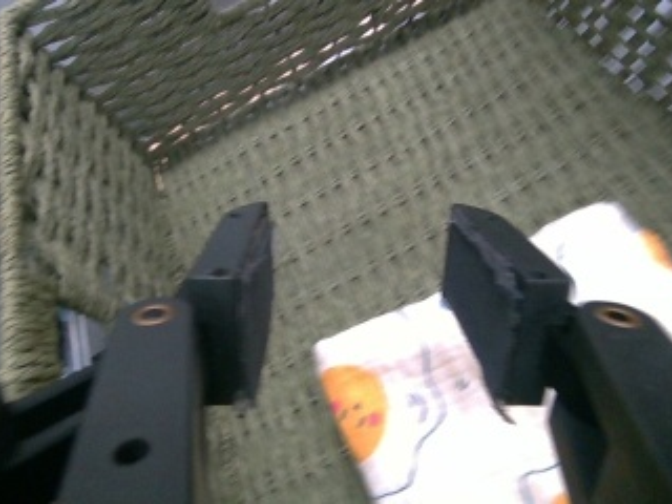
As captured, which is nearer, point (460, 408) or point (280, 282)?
point (460, 408)

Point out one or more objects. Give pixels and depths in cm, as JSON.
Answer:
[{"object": "basket floor", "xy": [358, 135], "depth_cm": 25.8}]

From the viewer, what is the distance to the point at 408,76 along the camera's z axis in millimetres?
267

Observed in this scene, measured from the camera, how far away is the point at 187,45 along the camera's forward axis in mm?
240

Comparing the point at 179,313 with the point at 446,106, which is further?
the point at 446,106

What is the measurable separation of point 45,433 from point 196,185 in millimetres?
227

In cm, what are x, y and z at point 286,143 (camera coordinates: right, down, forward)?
(-2.9, -6.4, 27.0)

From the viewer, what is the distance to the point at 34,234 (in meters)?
0.147

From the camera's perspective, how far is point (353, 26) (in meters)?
0.270

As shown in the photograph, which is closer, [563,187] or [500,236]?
[500,236]

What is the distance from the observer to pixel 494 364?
8.4 cm

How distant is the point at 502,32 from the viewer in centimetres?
26.2

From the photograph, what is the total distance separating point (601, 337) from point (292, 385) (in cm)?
16.0

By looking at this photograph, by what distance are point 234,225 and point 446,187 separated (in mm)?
157

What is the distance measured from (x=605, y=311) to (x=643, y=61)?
19.6 centimetres

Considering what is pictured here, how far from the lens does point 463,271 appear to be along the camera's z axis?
0.319ft

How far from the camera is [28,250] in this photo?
0.459 feet

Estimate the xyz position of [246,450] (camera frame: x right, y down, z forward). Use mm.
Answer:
(-40, 88, 201)
